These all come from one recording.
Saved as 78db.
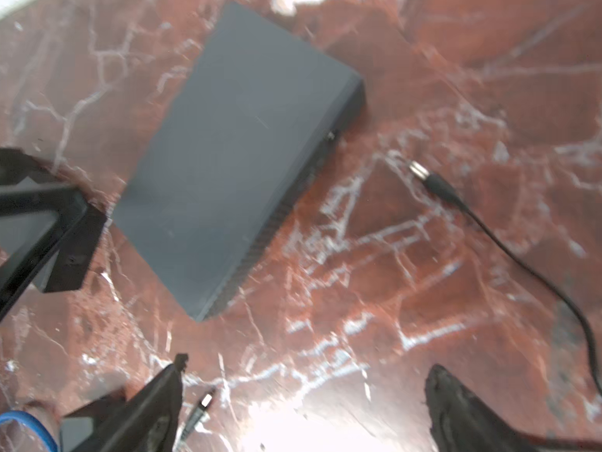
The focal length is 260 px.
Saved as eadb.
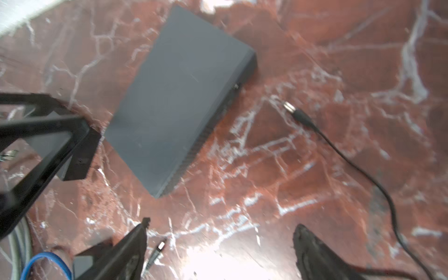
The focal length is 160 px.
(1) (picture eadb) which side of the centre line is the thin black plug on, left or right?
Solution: Right.
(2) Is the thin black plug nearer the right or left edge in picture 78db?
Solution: Right.
